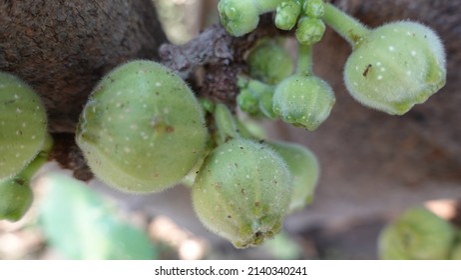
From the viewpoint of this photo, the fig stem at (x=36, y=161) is 0.196 meters away.
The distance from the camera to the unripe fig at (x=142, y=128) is 0.166 meters.
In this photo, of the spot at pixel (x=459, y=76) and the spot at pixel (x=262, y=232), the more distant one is the spot at pixel (x=459, y=76).
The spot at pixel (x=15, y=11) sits 0.169 meters from the camera.
